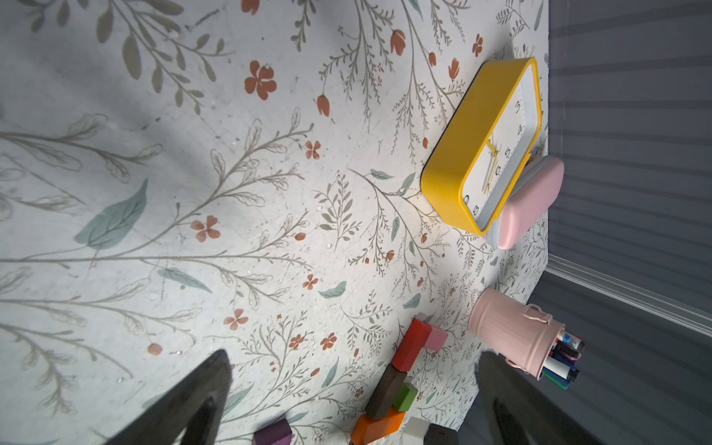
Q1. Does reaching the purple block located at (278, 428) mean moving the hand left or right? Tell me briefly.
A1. Left, no doubt.

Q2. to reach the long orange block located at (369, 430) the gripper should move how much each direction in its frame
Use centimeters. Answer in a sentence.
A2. The move is 1.7 centimetres to the right, 25.1 centimetres down and 9.7 centimetres forward.

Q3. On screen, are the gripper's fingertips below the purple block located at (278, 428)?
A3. No.

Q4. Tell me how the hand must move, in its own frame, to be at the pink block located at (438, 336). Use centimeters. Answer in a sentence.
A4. Using the gripper's own axes, the move from the fingertips to the pink block located at (438, 336) is 11.4 centimetres to the right, 19.5 centimetres down and 17.5 centimetres forward.

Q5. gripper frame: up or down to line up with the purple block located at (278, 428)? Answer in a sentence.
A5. For pointing at the purple block located at (278, 428), the required vertical shift in the gripper frame is down.

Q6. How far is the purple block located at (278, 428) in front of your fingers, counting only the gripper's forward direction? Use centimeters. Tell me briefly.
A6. Approximately 5.0 centimetres.

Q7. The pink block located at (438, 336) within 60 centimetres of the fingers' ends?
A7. Yes.

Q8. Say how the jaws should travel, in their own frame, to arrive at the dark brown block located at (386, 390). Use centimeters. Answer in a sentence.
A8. Using the gripper's own axes, the move from the fingertips to the dark brown block located at (386, 390) is 3.7 centimetres to the right, 21.1 centimetres down and 11.7 centimetres forward.

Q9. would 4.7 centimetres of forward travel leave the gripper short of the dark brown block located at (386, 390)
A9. Yes.

